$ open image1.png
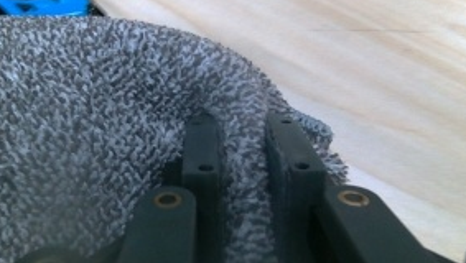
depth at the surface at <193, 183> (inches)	2.6
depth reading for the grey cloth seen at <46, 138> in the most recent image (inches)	2.8
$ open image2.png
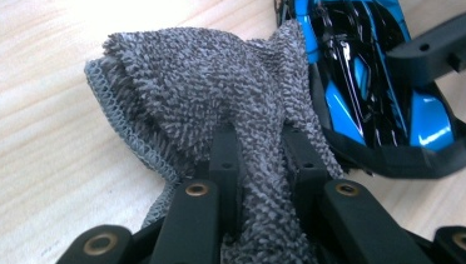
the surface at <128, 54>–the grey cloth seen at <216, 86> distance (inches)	1.1
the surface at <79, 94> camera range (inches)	5.2
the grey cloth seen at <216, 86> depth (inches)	3.3
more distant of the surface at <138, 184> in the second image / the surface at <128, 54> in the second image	surface at <138, 184> in the second image
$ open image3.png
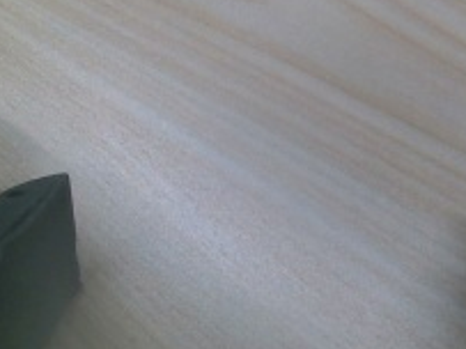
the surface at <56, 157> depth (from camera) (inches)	4.5
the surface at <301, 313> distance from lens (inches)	3.8
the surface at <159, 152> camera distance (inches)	4.5
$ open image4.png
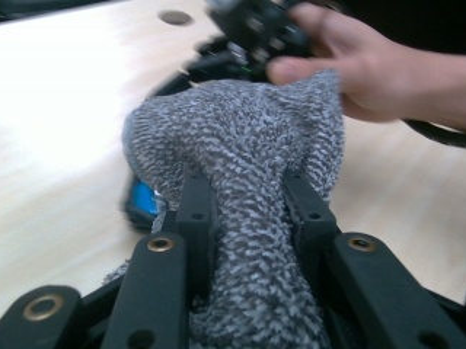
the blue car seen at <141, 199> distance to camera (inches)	8.5
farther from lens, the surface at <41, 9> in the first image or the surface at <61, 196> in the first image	surface at <41, 9> in the first image
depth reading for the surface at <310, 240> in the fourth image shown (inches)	3.2
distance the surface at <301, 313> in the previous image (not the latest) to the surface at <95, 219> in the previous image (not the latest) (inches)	1.9
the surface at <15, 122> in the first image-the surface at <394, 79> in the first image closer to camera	surface at <15, 122> in the first image
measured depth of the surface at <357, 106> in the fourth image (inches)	8.9
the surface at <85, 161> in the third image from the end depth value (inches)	4.6
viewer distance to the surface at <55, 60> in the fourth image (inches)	13.6
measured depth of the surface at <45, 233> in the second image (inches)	4.1
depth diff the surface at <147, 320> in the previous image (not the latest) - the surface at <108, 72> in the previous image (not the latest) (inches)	-1.1
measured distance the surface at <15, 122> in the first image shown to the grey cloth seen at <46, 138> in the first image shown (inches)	0.3
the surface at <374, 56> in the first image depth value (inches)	5.5
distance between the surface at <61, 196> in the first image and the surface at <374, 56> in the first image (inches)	4.7
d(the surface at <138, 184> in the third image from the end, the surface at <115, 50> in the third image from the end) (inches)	2.3
